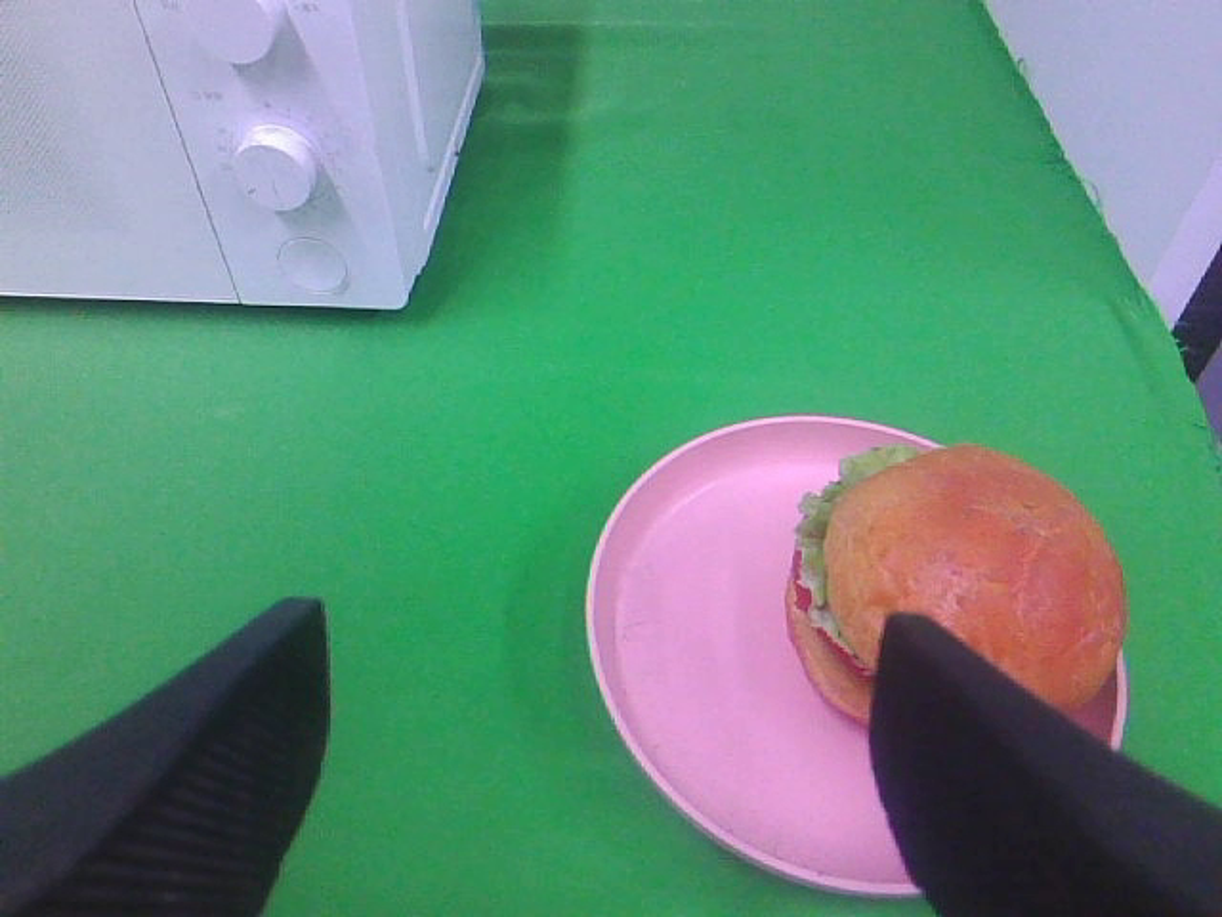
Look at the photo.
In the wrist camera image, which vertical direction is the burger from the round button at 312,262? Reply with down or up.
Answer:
down
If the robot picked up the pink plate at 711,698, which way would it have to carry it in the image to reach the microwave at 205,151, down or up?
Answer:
up
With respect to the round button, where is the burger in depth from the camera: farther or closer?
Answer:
closer
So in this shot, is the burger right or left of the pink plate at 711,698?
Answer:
right
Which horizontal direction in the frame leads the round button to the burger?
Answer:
right
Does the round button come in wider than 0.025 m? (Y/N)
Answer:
Y
